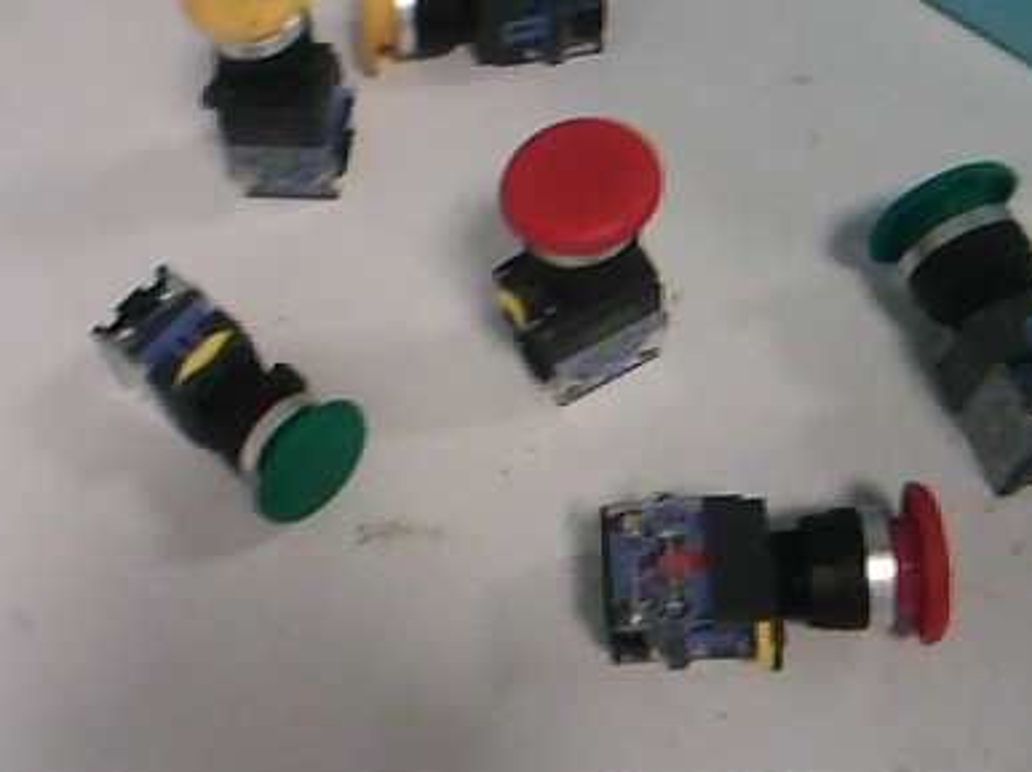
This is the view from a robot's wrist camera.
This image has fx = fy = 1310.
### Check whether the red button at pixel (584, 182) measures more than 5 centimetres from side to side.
no

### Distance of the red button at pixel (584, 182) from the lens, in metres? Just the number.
0.308

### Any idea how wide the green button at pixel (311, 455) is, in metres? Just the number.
0.037

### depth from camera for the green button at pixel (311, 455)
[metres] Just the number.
0.345

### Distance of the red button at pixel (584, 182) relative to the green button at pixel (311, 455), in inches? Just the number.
3.9

